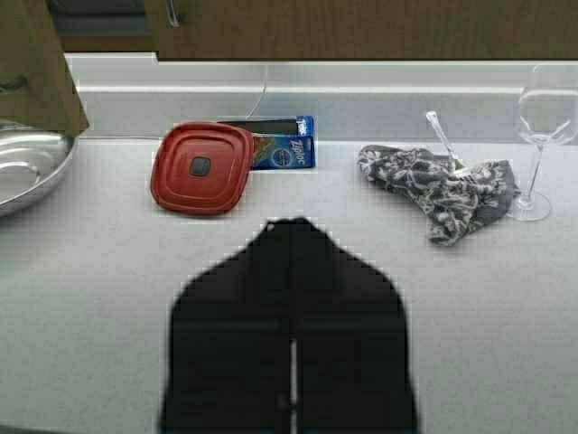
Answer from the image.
The point at (501, 102) sits 83 cm from the camera.
The range from the camera to the point at (394, 233) is 74 cm.
The estimated depth of the point at (23, 165) from the camera is 90 cm.
Comparing how far the point at (326, 120) and the point at (172, 297) are from the camera, the nearer is the point at (172, 297).
The range from the camera to the point at (55, 306) is 68 cm.
The point at (143, 246) is at a depth of 75 cm.
The segment joining the point at (55, 306) and the point at (23, 165) has a length of 33 cm.
